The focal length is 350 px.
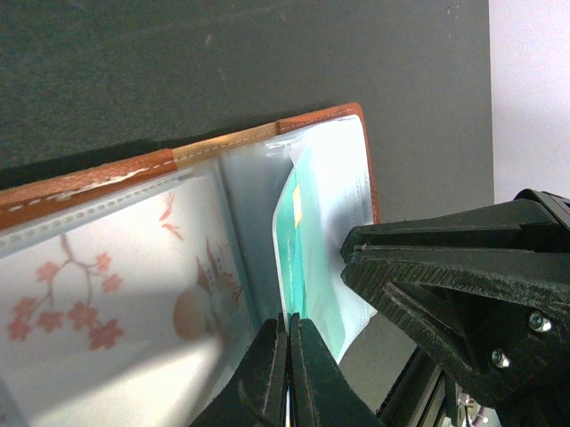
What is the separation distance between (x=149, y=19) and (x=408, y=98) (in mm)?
184

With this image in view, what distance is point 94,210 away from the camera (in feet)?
0.22

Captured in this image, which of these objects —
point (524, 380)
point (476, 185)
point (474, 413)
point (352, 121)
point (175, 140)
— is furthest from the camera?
point (476, 185)

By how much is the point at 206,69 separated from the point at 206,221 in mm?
43

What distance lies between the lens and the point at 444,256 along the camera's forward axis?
0.12 m

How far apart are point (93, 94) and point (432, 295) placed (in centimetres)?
13.1

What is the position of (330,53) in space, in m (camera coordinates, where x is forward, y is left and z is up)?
(0.148, -0.019, 0.069)

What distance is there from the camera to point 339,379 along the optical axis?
0.06 metres

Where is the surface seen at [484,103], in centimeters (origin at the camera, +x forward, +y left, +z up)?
(46.3, -26.5, 15.1)

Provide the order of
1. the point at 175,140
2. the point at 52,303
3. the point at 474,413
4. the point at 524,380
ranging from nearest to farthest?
the point at 52,303
the point at 175,140
the point at 524,380
the point at 474,413

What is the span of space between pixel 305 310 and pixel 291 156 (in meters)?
0.05

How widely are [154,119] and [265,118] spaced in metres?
0.04

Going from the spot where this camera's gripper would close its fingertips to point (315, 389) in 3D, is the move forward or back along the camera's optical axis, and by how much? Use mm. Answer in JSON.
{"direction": "back", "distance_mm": 38}

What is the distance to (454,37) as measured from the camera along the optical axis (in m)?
0.33

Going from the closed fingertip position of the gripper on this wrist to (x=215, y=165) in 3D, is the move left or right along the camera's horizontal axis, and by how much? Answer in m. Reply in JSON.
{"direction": "left", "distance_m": 0.019}

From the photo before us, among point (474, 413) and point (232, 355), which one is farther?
point (474, 413)

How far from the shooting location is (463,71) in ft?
1.18

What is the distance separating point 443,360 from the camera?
12.8 cm

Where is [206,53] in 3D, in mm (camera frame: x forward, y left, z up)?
(96, 22, 45)

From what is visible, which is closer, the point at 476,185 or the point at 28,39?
the point at 28,39

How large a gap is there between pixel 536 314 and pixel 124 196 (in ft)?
0.41

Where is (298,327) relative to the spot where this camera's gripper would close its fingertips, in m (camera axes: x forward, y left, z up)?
(-0.013, -0.002, 0.007)

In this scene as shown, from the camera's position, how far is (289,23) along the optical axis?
12.6cm

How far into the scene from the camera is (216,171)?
9.1 cm

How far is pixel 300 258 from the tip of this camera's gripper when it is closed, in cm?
2.9

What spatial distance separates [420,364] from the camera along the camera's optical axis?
265 millimetres

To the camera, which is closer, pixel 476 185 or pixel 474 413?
pixel 474 413
